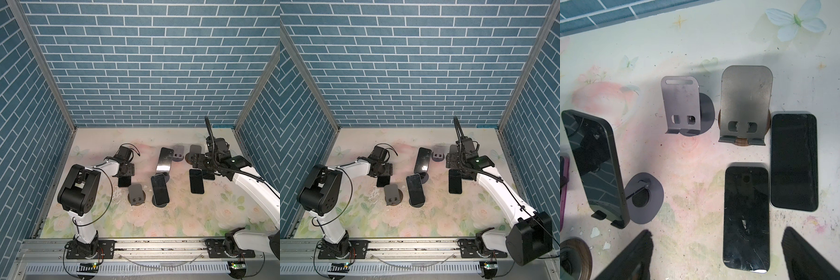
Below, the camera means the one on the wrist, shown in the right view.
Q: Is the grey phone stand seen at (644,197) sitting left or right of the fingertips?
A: left
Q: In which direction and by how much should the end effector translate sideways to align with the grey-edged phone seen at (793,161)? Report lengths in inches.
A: 5.2 right
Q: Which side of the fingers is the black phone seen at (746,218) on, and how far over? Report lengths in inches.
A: 2.1 right
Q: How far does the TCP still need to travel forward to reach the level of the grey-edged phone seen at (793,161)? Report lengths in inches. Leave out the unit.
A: 6.2
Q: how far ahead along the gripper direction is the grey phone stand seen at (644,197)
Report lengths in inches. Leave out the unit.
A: 6.3
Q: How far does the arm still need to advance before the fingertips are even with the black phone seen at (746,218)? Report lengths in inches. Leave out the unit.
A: 4.6
